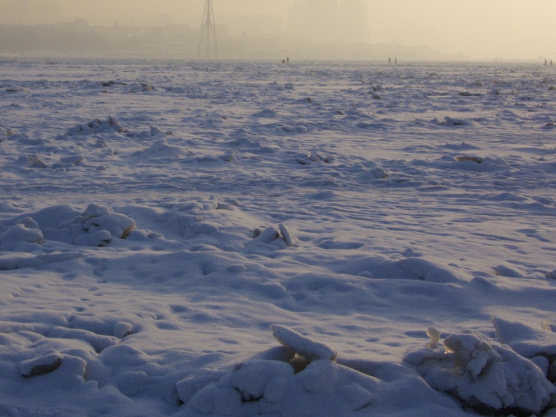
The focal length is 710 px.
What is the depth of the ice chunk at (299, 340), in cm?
411.3
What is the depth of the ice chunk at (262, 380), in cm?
391.1
